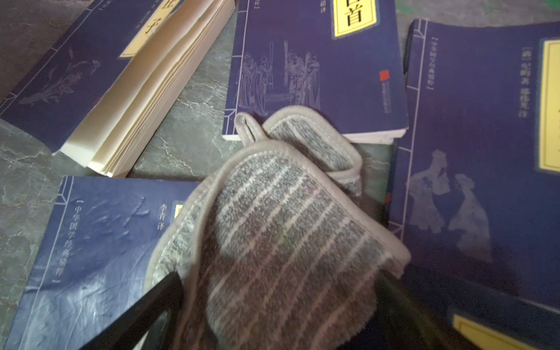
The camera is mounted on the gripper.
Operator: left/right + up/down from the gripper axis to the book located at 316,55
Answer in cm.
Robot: Right 3.1 cm; up 9.7 cm
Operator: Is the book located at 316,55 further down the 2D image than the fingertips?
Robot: No
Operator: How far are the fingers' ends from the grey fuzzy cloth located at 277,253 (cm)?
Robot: 1.7 cm
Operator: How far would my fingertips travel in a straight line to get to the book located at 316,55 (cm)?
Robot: 15.9 cm
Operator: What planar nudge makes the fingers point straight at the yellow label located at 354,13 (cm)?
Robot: Right 6.1 cm; up 12.4 cm
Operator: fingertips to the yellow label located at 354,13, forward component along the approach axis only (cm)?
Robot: 13.1 cm
